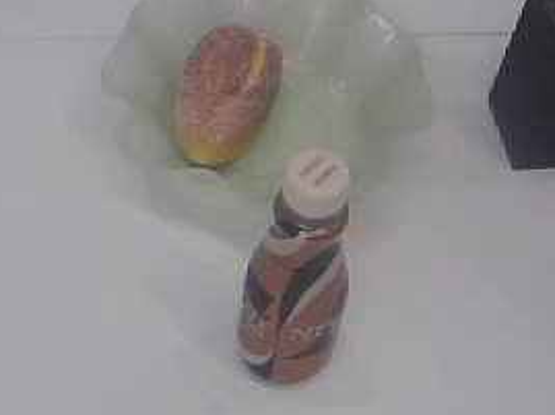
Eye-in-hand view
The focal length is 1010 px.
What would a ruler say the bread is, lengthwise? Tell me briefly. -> The longest side of the bread is approximately 9.8 cm.
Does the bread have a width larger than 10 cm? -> no
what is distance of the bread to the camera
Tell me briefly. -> From the lens, the bread is about 65.9 cm away.
